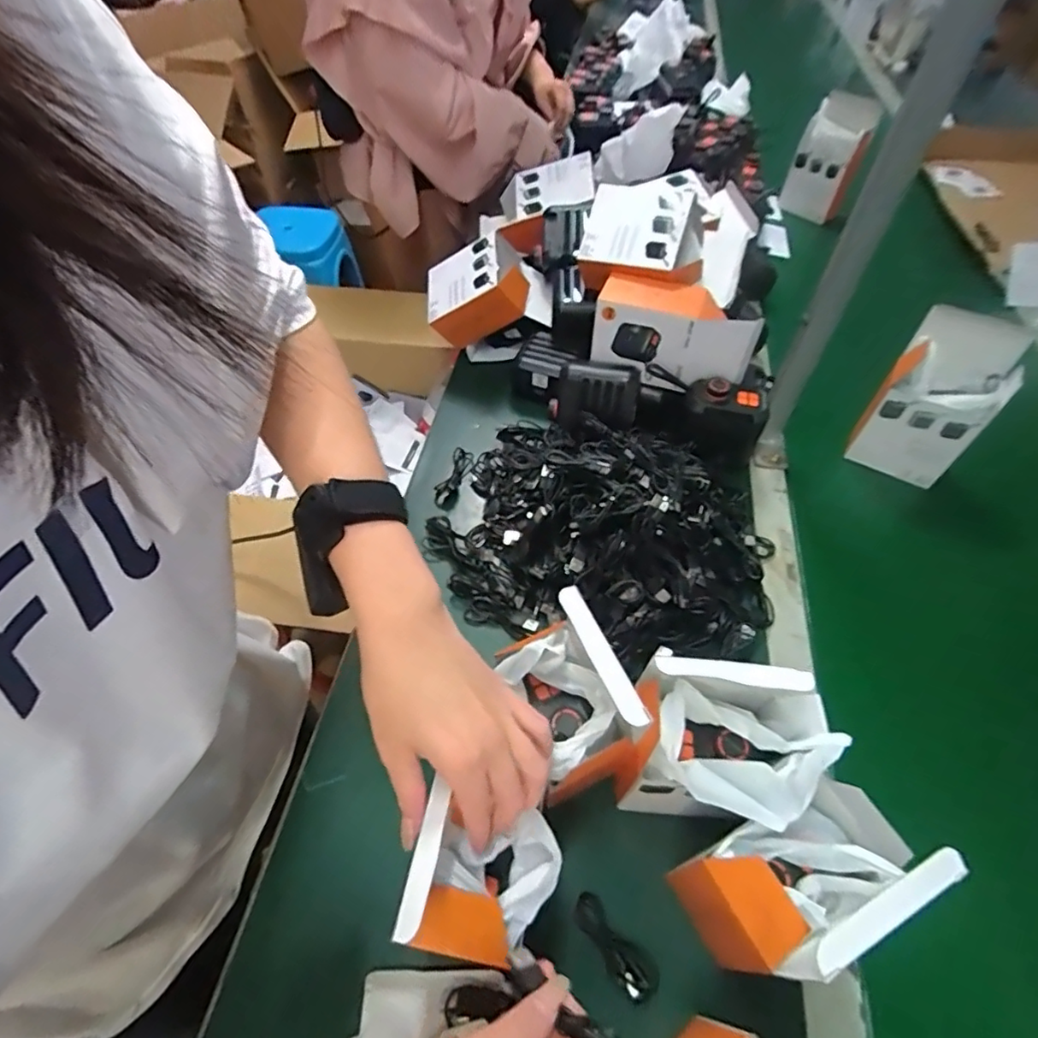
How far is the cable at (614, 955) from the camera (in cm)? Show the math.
Endpoints: (576, 901), (654, 994)
Actual size ≈ 8.4 cm
Apparent size = √((654 - 576)² + (994 - 901)²) = 121 px
Focal length ≈ 570 px
Distance from the camera = focal length × actual size / apparent size = 570 × 8.4 / 121 = 39.6 cm
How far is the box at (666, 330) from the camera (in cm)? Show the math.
Endpoints: (595, 309), (754, 352)
Actual size ≈ 19.0 cm
Apparent size = √((754 - 595)² + (352 - 309)²) = 165 px
Distance from the camera = focal length × actual size / apparent size = 570 × 19.0 / 165 = 65.6 cm
